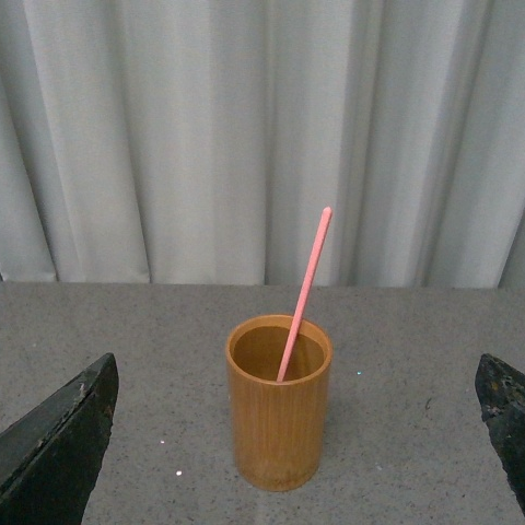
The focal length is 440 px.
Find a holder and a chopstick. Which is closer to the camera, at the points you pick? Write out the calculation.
Holder: pixel (277, 410), depth: about 31.9 cm
Chopstick: pixel (304, 293), depth: about 35.6 cm
Compare the depths: 31.9 < 35.6
Closer to the camera: holder
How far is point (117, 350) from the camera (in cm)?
52.4
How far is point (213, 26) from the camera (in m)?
0.467
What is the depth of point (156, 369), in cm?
49.6
